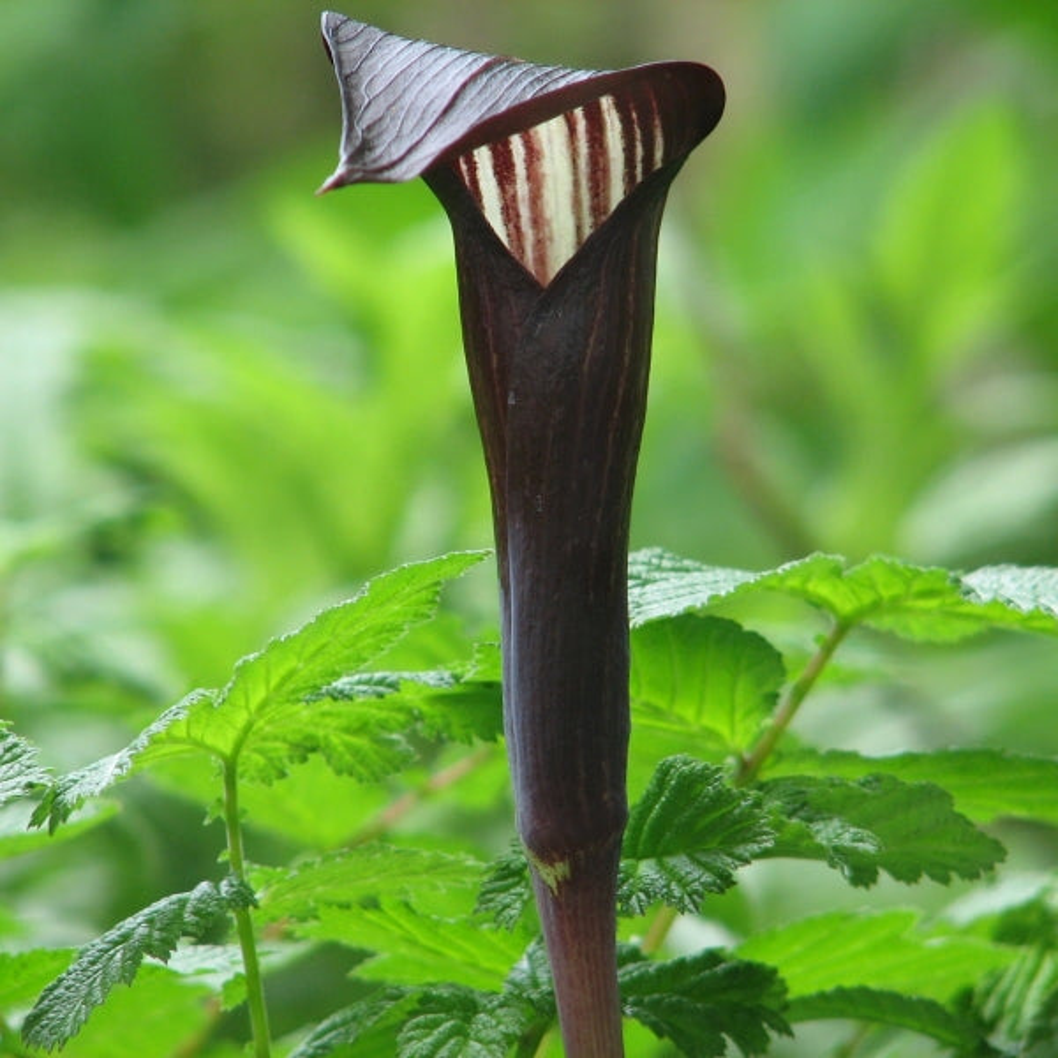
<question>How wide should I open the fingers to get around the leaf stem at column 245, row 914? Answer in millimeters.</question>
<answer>2 millimeters</answer>
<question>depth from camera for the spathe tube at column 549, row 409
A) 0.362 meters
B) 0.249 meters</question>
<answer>A) 0.362 meters</answer>
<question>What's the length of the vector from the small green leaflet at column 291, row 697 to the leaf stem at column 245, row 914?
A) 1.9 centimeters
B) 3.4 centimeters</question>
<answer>B) 3.4 centimeters</answer>
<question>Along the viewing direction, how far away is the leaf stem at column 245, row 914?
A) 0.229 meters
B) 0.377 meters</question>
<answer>B) 0.377 meters</answer>
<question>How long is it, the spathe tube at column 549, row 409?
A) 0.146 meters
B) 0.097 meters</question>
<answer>A) 0.146 meters</answer>
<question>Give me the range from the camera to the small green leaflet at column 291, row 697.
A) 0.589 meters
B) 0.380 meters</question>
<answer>B) 0.380 meters</answer>
